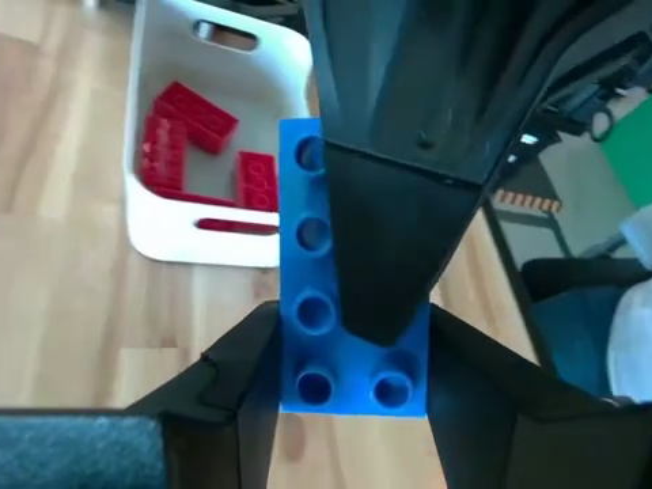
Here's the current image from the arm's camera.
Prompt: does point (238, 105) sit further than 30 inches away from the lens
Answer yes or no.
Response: No.

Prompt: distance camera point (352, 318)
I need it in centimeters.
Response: 8.8

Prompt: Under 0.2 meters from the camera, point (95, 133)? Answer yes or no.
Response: No.

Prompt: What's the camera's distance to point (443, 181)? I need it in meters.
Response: 0.068

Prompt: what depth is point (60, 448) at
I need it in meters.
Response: 0.034

